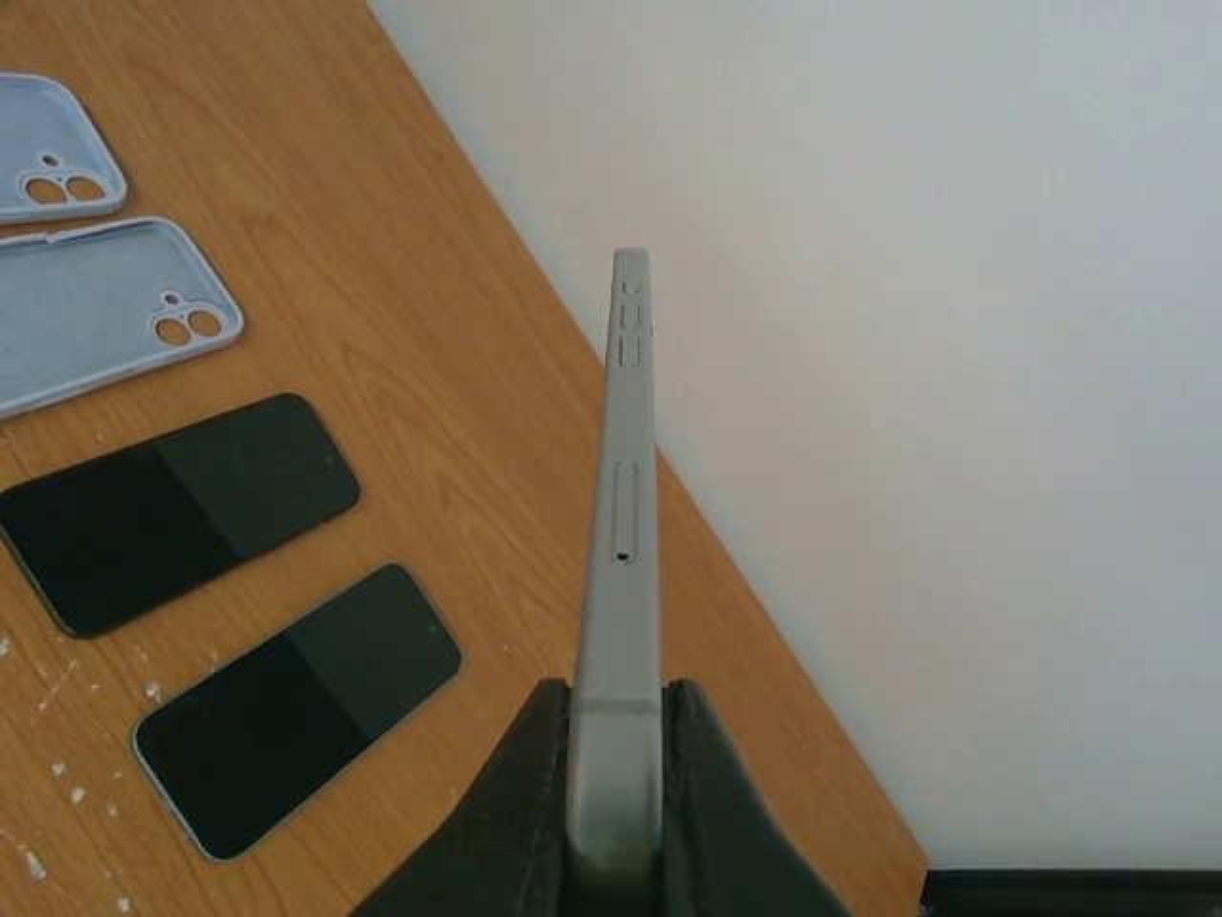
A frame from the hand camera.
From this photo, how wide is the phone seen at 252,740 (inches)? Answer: 2.8 in
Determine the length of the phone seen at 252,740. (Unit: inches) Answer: 5.7 in
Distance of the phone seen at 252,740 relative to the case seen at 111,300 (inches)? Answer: 8.7 in
